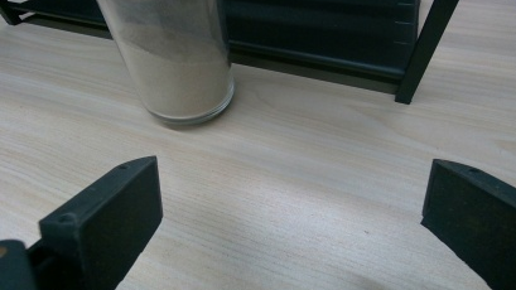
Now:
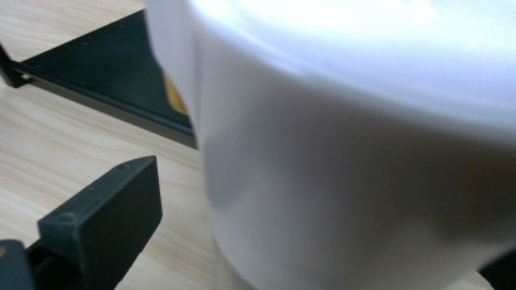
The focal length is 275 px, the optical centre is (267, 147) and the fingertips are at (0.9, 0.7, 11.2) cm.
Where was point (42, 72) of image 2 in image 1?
[41, 7]
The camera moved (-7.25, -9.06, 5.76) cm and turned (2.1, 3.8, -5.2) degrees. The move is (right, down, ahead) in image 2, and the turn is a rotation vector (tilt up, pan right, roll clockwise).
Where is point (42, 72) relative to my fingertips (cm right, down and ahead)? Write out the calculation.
In image 1: (41, 7)
Lens distortion: small
With the camera's turn undone = (41, 7) rotated by (-2.1, -3.8, 5.2) degrees = (28, -9)
Disparity in y = -9 - 72 = -81 px
Pixels from centre = -9 - 147 = -156 px
Depth = (focal length * move down - pixels from centre * move ahead) / disparity = (275 * (-9.06) - (-156) * 5.76) / (-81) = (-2491.5 - (-898.56)) / (-81) = -1592.94 / (-81) = 19.7 cm
Right of the camera: about -16.3 cm
Down from the camera: about -5.4 cm
Offset = (right, down, depth) - fingertips = (-16.3, -5.4, 19.7) - (0.9, 0.7, 11.2) = (-17.2, -6.1, 8.5) cm
Between the fingers? no
